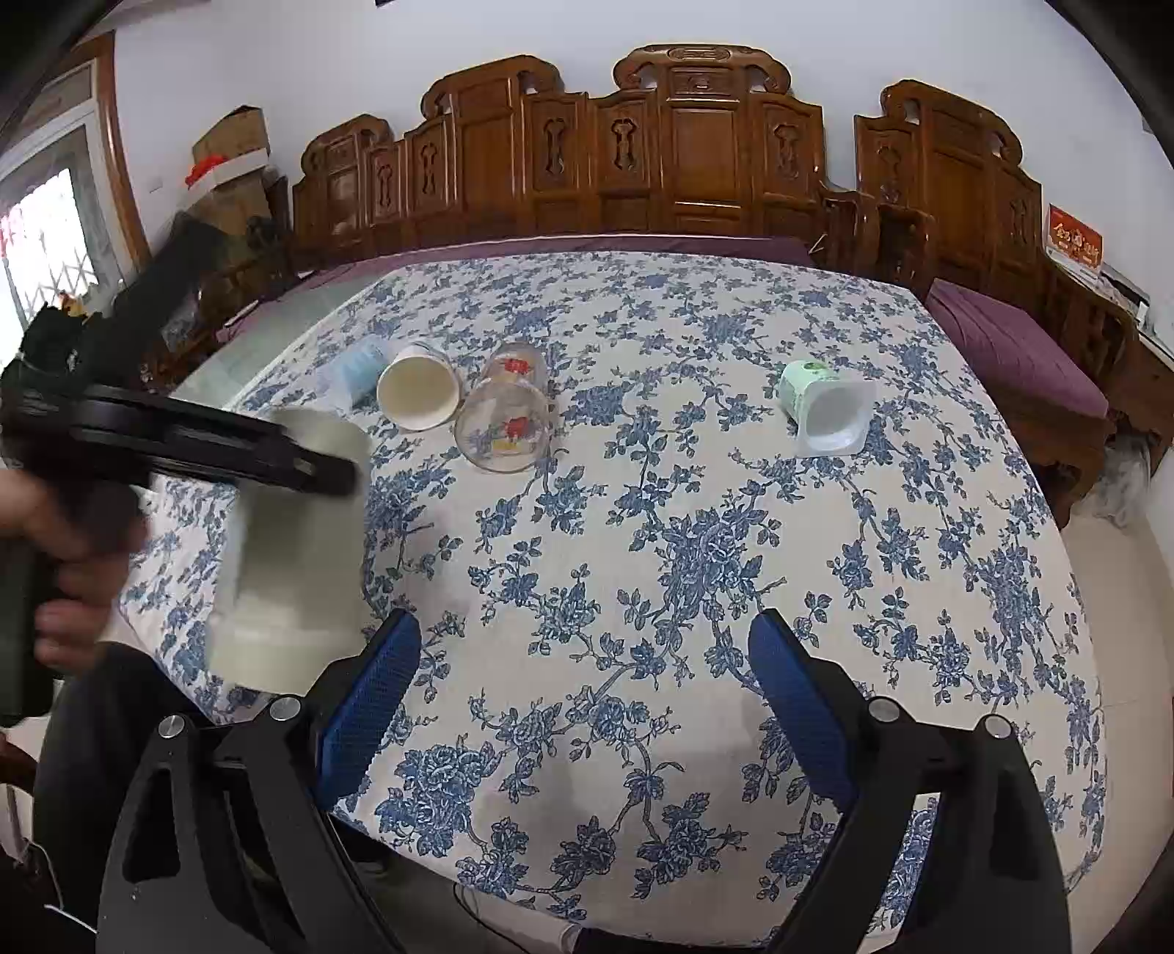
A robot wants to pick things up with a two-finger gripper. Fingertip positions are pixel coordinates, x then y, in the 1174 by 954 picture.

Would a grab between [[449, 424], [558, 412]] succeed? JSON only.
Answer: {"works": true}

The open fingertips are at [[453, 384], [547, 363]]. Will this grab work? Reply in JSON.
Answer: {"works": false, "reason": "off_balance"}

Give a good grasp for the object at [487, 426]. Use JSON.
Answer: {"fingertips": [[451, 420], [557, 412]]}

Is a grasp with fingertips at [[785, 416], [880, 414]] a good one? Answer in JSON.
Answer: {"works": true}

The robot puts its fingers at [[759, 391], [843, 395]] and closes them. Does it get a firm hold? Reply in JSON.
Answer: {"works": true}

